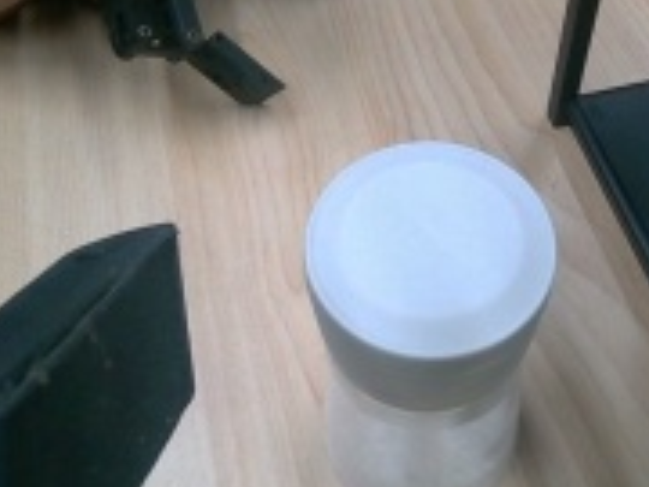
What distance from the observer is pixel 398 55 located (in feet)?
1.264

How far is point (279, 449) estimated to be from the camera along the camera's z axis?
28.7 centimetres

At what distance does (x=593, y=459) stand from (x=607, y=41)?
216 millimetres

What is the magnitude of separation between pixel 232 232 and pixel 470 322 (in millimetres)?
192

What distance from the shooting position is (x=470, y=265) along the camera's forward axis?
166mm

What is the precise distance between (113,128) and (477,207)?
0.242 m

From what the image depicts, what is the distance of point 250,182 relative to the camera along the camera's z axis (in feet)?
1.151

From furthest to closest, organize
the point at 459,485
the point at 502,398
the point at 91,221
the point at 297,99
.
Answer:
the point at 297,99
the point at 91,221
the point at 459,485
the point at 502,398

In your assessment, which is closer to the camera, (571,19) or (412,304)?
(412,304)

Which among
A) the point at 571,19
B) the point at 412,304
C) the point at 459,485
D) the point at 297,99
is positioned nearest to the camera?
the point at 412,304

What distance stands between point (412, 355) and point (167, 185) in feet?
0.716

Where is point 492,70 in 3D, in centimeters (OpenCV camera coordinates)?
(8.3, -8.5, 37.6)

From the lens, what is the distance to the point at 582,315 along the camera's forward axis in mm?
303

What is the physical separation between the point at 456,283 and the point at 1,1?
29.2 centimetres

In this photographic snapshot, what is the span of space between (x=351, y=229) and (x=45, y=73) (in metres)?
0.273

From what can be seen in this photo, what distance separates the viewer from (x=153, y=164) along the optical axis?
1.184 feet

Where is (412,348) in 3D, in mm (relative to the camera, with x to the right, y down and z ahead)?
(18, 21, 158)

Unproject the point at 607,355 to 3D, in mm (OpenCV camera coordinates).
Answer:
(109, 44, 292)

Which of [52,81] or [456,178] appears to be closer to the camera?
[456,178]

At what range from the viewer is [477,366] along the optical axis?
6.46 inches

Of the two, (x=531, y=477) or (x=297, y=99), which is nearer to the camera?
(x=531, y=477)

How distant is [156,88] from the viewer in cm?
38.5

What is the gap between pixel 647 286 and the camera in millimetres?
306
